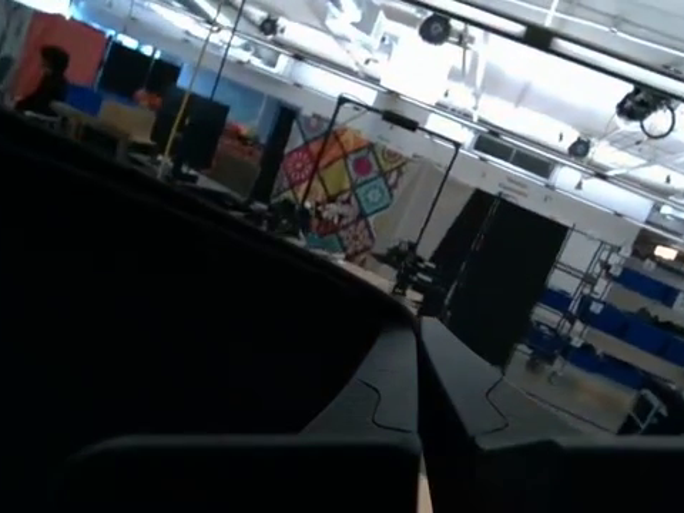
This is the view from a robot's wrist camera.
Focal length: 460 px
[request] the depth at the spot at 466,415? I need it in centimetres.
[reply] 6.4 cm from the camera.
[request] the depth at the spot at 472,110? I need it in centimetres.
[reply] 466.8 cm from the camera.
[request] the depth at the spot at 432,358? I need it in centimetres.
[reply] 8.2 cm from the camera.
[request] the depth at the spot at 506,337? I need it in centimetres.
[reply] 453.4 cm from the camera.
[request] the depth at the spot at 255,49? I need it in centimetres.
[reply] 455.3 cm from the camera.
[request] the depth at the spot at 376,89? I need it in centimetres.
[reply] 466.3 cm from the camera.
